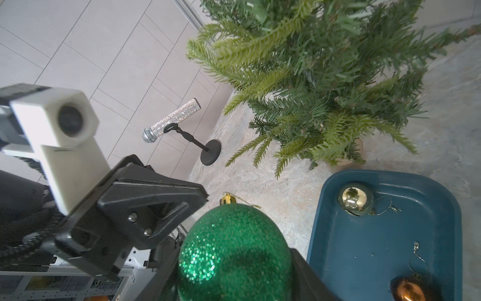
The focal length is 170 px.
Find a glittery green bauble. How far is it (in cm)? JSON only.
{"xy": [234, 257], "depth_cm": 7.8}
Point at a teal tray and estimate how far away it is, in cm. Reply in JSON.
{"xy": [359, 252], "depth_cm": 31.0}
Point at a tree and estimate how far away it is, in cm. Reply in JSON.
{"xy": [304, 57], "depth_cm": 14.6}
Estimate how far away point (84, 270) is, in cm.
14.4
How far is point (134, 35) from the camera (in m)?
0.608
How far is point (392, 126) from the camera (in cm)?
17.6
